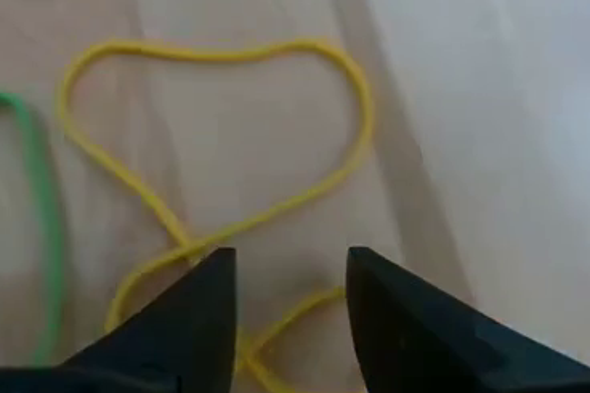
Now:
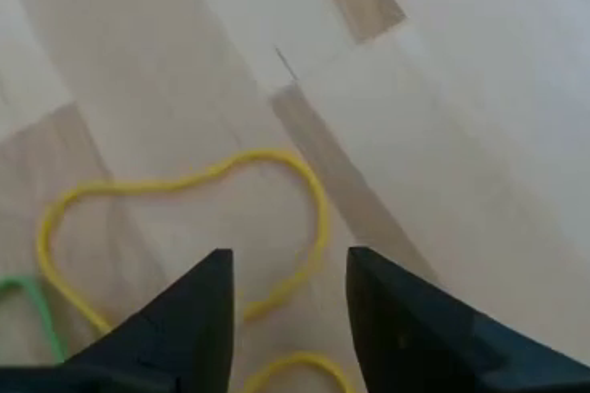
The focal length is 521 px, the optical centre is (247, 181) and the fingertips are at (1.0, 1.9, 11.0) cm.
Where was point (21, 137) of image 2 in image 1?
out of view
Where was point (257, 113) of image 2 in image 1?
[313, 1]
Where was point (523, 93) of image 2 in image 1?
[584, 69]
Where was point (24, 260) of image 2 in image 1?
[29, 92]
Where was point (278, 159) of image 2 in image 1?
[326, 57]
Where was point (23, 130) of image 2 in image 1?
out of view
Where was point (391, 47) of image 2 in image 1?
out of view
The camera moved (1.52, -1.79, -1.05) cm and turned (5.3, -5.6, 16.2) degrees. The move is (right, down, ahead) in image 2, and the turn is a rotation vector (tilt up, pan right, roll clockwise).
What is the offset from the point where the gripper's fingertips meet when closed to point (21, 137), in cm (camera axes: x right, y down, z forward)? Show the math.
Same point in image 1: out of view, so can't triangulate
Depth by eye ≈ 13.9 cm
Right of the camera = (x - centre x) × depth / focal length = (21 - 247) × 13.9 / 521 = -6.0 cm
Down from the camera = (y - centre y) × depth / focal length = (137 - 181) × 13.9 / 521 = -1.2 cm
From the fingertips = (right, down, depth) - fingertips = (-6.0, -1.2, 13.9) - (1.0, 1.9, 11.0) = (-7.0, -3.1, 2.9) cm
Between the fingers? no
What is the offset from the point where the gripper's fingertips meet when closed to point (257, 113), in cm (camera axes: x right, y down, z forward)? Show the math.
Same point in image 1: (313, 1)
Lens distortion: small
Without the rotation = (313, 1) rotated by (-5.3, 5.6, -16.2) degrees = (317, 33)
Parallax in y = 33 - 113 = -80 px
Pixels from centre = 33 - 181 = -148 px
Depth = (focal length × move down - pixels from centre × move ahead) / parallax = (521 × (-1.79) - (-148) × (-1.05)) / (-80) = (-932.59 - 155.4) / (-80) = -1087.99 / (-80) = 13.6 cm
Right of the camera = (x - centre x) × depth / focal length = (257 - 247) × 13.6 / 521 = 0.3 cm
Down from the camera = (y - centre y) × depth / focal length = (113 - 181) × 13.6 / 521 = -1.8 cm
From the fingertips = (right, down, depth) - fingertips = (0.3, -1.8, 13.6) - (1.0, 1.9, 11.0) = (-0.7, -3.7, 2.6) cm
Between the fingers? no
